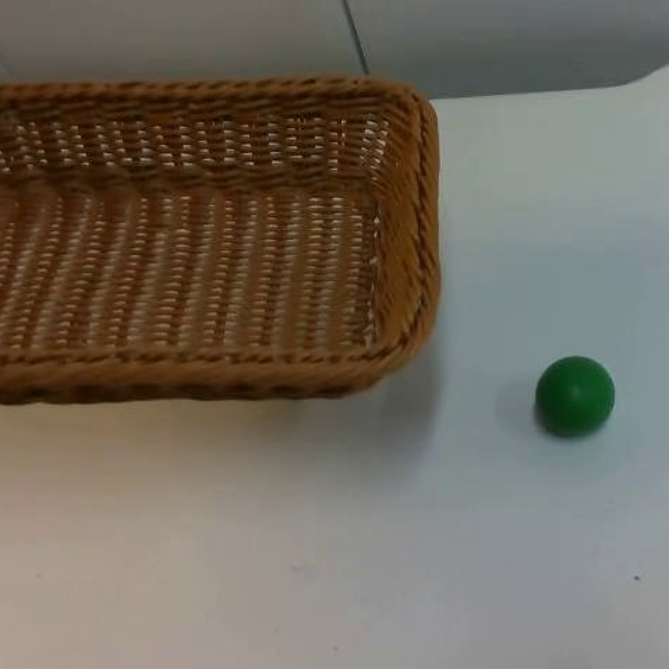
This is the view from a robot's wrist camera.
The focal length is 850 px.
Operator: 8 cm wide hole, the green ball near column 574, row 389 pass or not
(Y/N)
Robot: Y
Operator: Distance of the basket near column 206, row 240 from the lens? Reply in plain English.
Robot: 59.2 cm from the camera.
